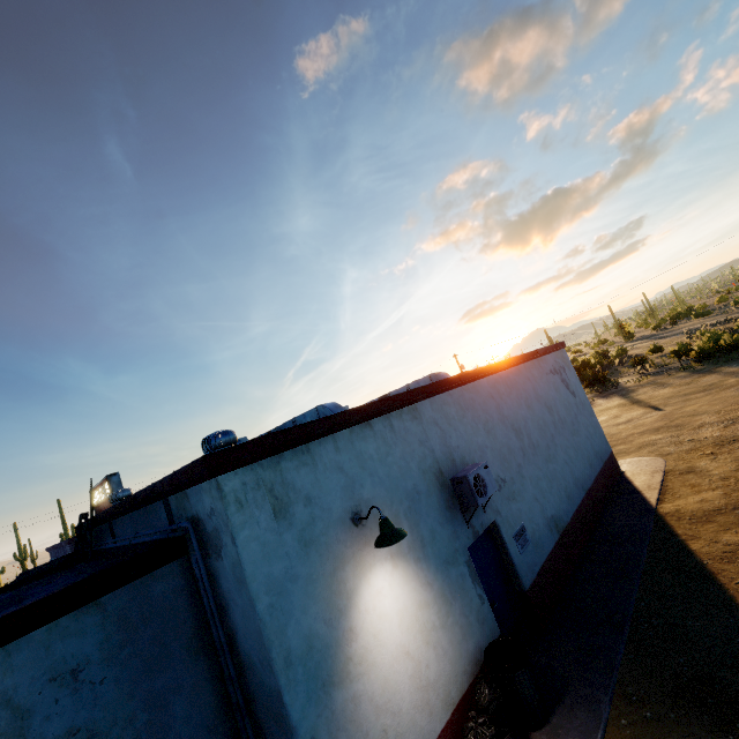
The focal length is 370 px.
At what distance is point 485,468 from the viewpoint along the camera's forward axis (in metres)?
6.78

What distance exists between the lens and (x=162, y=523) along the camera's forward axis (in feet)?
18.2

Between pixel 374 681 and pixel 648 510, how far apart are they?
9114mm

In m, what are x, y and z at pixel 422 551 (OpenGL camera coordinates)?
(0.80, -2.76, -5.60)

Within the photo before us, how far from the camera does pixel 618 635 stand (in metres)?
6.18

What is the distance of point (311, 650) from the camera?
403cm

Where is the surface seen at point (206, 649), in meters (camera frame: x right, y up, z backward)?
(-2.09, -3.58, -4.73)

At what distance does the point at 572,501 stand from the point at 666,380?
23658mm

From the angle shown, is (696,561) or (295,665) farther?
(696,561)

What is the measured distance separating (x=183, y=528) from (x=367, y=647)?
2811mm

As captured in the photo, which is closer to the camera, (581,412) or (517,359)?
(517,359)

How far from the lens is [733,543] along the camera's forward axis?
290 inches

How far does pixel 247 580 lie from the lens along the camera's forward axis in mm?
3865

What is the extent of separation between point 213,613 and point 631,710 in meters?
5.65

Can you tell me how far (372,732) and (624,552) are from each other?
7143mm

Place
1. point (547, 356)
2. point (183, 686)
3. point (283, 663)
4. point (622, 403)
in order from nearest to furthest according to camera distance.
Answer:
point (283, 663), point (183, 686), point (547, 356), point (622, 403)

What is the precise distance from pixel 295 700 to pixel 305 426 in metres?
2.85

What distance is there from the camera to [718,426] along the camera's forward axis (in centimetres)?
1397

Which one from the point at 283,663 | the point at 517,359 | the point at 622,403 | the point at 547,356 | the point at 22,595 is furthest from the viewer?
the point at 622,403

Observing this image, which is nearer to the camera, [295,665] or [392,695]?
[295,665]

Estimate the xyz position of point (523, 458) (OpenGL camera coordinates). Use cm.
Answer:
(364, -212, -873)

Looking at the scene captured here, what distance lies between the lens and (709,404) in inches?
675

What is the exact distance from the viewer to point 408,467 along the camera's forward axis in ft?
19.9
